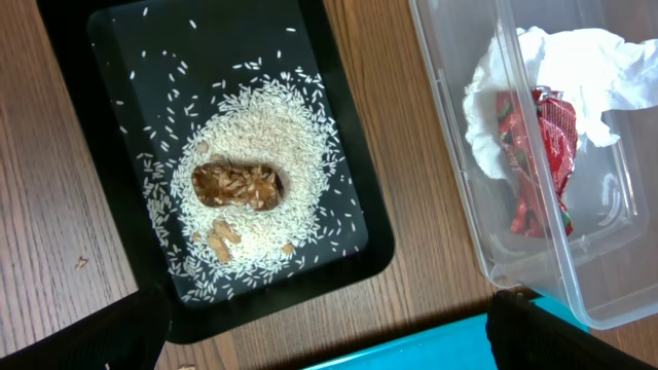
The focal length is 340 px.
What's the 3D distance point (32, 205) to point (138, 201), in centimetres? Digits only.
7.7
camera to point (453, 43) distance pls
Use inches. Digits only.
11.3
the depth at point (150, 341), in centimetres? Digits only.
8.6
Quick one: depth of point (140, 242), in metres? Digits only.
0.245
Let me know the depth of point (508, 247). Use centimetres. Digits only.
31.1
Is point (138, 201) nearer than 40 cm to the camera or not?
Yes
